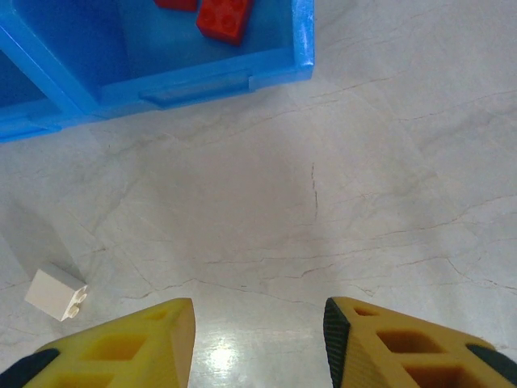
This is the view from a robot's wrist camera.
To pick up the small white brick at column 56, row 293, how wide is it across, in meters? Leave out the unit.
0.042
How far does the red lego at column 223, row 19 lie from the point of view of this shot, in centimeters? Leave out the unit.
22.7
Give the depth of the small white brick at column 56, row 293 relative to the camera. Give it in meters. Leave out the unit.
0.265
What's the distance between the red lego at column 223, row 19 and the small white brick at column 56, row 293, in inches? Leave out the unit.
10.1
